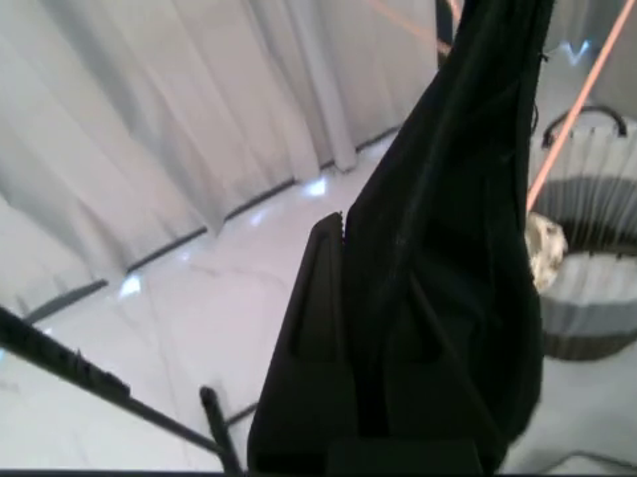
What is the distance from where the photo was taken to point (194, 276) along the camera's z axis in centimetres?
150.3

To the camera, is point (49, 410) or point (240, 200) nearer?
point (49, 410)

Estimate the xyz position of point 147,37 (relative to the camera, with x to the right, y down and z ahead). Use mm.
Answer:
(-452, -533, 1131)

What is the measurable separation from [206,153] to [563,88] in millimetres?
1345

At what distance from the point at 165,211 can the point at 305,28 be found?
2.533 feet

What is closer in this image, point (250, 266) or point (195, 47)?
point (195, 47)

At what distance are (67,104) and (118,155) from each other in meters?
0.209

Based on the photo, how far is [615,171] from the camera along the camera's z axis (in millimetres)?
924

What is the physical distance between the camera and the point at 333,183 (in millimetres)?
1616

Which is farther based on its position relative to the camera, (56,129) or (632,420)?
(56,129)

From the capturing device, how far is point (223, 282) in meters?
1.455

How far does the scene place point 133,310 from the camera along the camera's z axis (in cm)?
147.1

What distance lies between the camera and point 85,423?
1.246 meters

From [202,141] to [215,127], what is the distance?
0.207 feet

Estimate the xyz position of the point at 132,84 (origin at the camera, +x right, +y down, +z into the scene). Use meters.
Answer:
(-0.521, -0.432, 1.194)

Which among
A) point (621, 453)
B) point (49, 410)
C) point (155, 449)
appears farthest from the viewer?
point (49, 410)

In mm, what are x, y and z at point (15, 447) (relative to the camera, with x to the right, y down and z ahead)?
(-901, 621, 1250)

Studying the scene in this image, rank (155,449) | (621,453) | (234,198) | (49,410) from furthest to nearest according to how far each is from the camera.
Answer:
(234,198), (49,410), (155,449), (621,453)

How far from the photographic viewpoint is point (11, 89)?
41.70 inches

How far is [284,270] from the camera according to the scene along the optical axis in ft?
4.662

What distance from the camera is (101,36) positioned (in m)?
1.075

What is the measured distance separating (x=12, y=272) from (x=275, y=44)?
112.6 cm

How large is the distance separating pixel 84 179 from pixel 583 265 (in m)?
1.328
